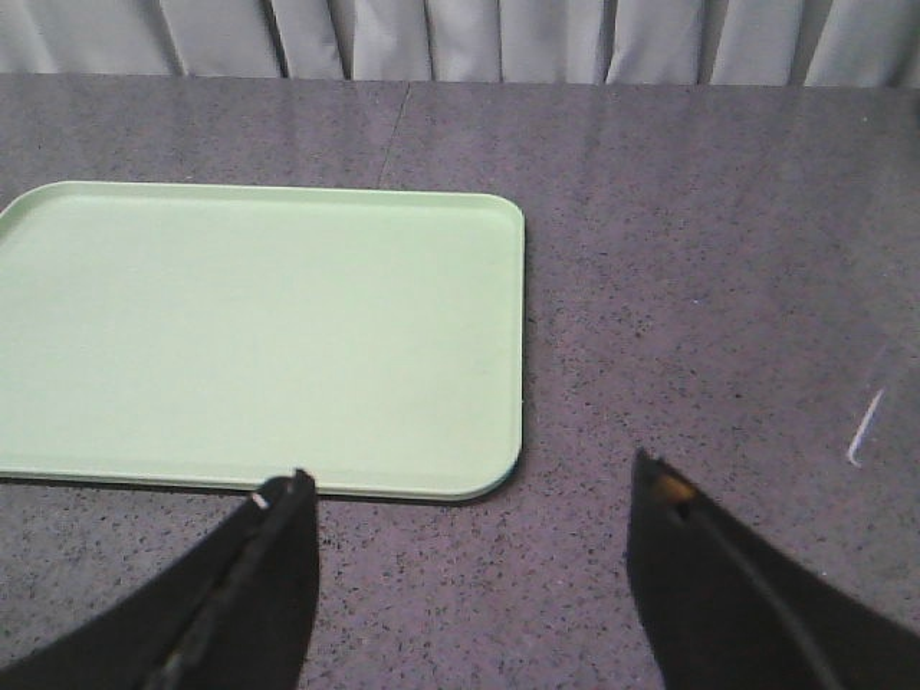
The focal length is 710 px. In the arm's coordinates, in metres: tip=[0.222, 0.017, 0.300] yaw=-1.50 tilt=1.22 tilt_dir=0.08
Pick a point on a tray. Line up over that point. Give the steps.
Tray: pixel (206, 334)
Spot straight below the gripper: below the image
Error right in the image ≈ -0.162 m
Error up in the image ≈ 0.253 m
Image right, in the arm's axes = (cos(yaw), sin(yaw)) = (cos(-1.50), sin(-1.50)) = (0.071, -0.997)
Image up, in the arm's axes = (-sin(yaw), cos(yaw)) = (0.997, 0.071)
Move = error right × image right + error up × image up = -0.162 × (0.071, -0.997) + 0.253 × (0.997, 0.071) = (0.241, 0.179) m
Target = tip + move = (0.222, 0.017) + (0.241, 0.179) = (0.463, 0.196) m
Length of the move = √(0.241² + 0.179²) = 0.300 m
Lined up to begin with (within 0.02 m)? 0.300 ≥ 0.02, so no
